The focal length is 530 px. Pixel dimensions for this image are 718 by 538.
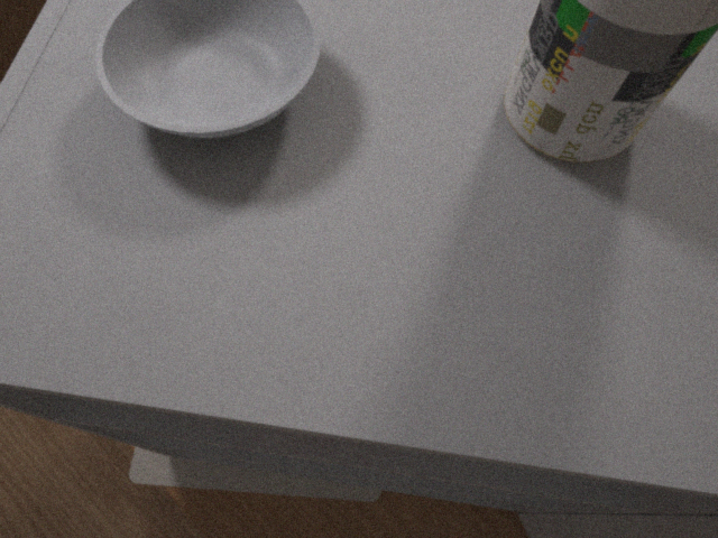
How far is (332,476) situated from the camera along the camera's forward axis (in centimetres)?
55.9

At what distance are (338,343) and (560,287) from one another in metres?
0.097

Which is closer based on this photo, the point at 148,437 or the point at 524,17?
the point at 524,17

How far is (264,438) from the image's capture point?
1.062 ft

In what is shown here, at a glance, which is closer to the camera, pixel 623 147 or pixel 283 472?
pixel 623 147

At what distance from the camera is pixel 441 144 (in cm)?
25.6

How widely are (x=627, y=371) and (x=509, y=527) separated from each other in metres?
0.415

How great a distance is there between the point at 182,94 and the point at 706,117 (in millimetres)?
260

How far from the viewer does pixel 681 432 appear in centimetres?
20.2

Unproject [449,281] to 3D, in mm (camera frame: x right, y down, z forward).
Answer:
(38, 5, 226)

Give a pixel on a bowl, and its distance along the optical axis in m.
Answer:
(206, 62), 0.270 m

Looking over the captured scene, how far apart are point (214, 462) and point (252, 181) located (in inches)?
16.31

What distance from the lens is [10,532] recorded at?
1.128m

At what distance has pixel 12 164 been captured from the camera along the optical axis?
0.247m

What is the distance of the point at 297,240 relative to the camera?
0.233 m

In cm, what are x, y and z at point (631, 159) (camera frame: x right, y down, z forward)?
(13.0, -5.2, 25.4)

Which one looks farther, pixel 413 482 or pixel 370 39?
pixel 413 482

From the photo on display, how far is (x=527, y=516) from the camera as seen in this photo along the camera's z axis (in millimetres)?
526
